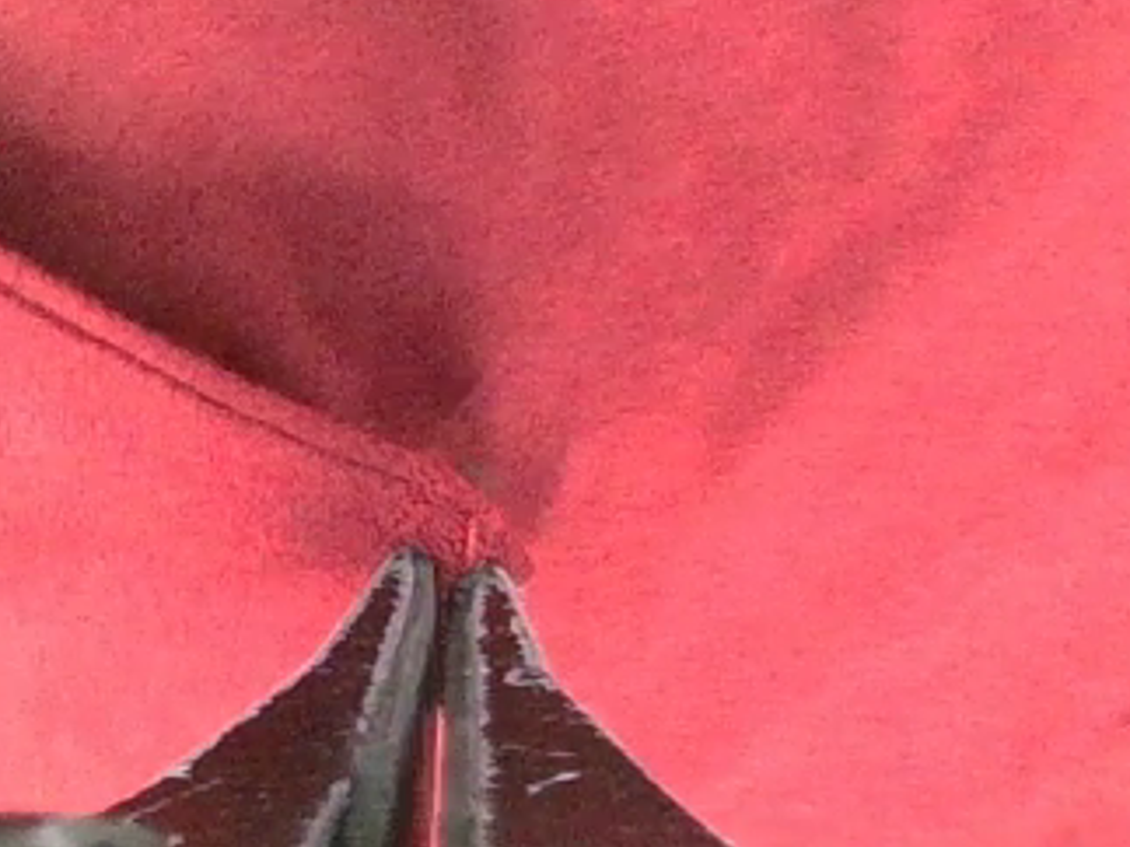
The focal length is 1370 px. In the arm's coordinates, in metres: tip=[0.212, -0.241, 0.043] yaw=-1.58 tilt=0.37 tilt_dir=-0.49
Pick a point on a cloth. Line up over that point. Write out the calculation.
Cloth: at (872, 131)
Going straight down, the gripper lands at: (419, 441)
Gap right in the picture ≈ 0.058 m
Gap up in the picture ≈ 0.037 m
Picture right, in the arm's axes = (cos(yaw), sin(yaw)) = (cos(-1.58), sin(-1.58)) = (-0.009, -1.000)
Picture up, in the arm's axes = (-sin(yaw), cos(yaw)) = (1.000, -0.009)
Move = gap right · picture right + gap up · picture up = 0.058 · (-0.009, -1.000) + 0.037 · (1.000, -0.009) = (0.036, -0.058) m
New position = tip + move = (0.212, -0.241) + (0.036, -0.058) = (0.248, -0.299) m
Distance to move = √(0.036² + (-0.058)²) = 0.068 m
Lined up before the move (within 0.02 m)? 0.068 ≥ 0.02, so no
